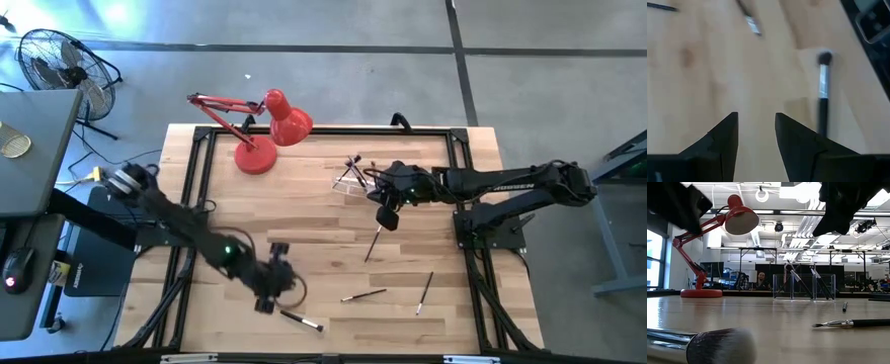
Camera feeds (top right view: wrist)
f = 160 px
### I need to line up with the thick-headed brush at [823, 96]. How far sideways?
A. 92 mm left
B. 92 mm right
B.

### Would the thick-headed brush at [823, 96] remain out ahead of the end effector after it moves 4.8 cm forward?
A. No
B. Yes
B.

